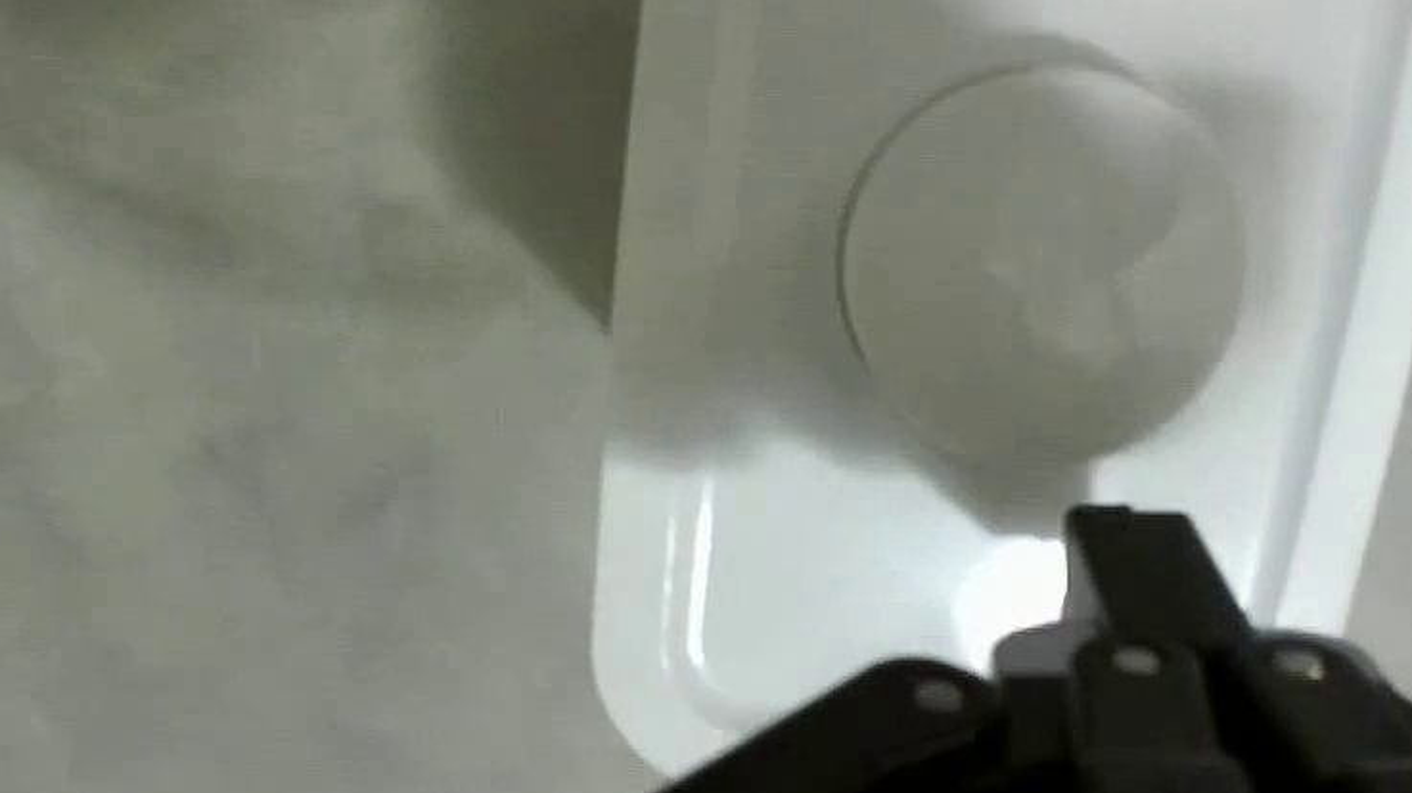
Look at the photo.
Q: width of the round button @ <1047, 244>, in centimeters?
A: 5.1
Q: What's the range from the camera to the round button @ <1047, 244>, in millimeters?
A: 177
